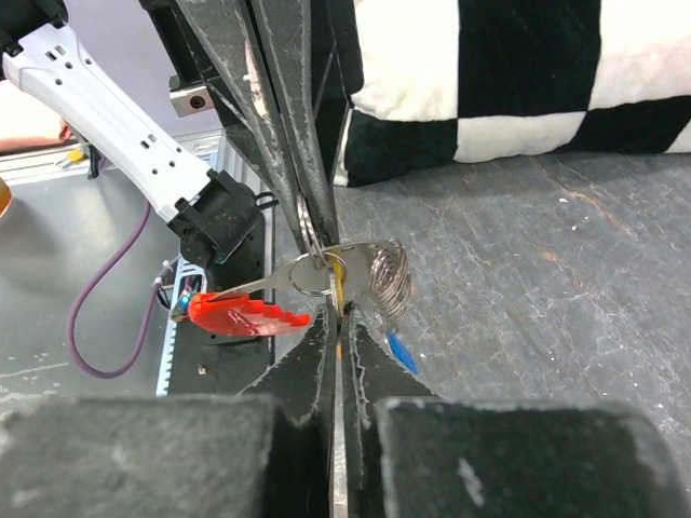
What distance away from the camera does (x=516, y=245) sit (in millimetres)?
568

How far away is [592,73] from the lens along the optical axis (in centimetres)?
50.6

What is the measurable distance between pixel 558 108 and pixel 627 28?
9.8 cm

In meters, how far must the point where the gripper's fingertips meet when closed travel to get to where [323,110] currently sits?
0.077

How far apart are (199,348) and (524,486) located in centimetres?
53.8

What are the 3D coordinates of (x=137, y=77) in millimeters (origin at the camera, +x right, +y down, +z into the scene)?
(-313, -274, 700)

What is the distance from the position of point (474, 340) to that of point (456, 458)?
0.492 metres

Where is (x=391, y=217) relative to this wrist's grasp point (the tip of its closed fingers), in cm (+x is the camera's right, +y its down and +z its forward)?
(6.2, -7.2, 47.1)

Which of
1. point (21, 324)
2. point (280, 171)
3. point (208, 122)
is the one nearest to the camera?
point (280, 171)

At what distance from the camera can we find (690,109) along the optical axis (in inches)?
21.79

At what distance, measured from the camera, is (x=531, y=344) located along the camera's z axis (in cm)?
48.7

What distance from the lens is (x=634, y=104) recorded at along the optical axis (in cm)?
53.9

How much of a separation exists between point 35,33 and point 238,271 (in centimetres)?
29.4

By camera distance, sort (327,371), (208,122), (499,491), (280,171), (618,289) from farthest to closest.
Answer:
(208,122)
(618,289)
(280,171)
(327,371)
(499,491)

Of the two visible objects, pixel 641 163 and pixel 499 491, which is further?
pixel 641 163

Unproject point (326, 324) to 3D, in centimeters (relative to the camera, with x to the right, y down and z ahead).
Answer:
(-0.5, 1.7, 12.1)

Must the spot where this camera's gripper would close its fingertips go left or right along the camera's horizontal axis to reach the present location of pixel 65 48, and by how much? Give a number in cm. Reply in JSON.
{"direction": "left", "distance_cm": 24.8}

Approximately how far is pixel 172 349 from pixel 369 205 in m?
0.309

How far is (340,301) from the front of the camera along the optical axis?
13.9cm

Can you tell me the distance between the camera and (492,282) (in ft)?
1.770

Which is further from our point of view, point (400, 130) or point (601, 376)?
point (400, 130)

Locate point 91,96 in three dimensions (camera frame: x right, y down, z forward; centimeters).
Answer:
(-23.1, -14.8, 42.2)

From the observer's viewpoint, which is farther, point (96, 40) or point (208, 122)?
point (208, 122)

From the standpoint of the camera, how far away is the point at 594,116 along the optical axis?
541 mm

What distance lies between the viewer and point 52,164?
2.565 ft

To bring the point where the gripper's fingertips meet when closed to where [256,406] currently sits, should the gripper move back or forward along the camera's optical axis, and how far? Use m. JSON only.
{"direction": "back", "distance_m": 0.115}

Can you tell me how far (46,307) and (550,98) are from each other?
664mm
